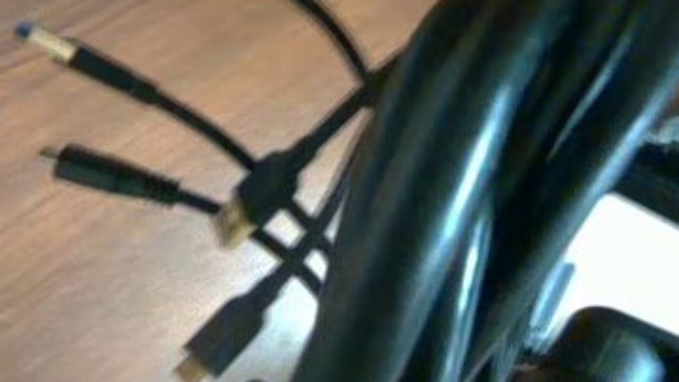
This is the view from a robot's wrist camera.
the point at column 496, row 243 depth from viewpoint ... 6.8 cm
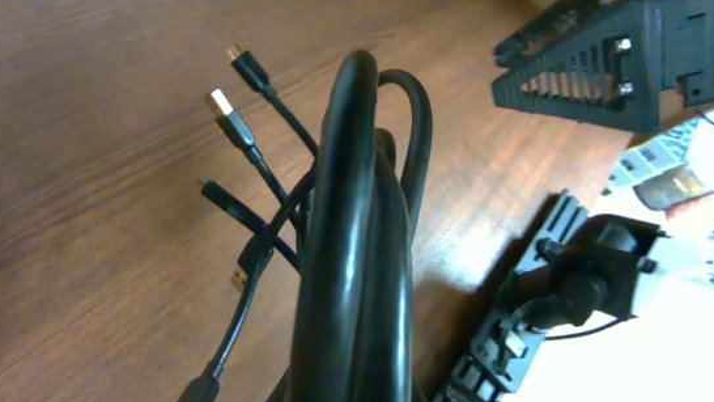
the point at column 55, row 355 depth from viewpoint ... 30.6 cm
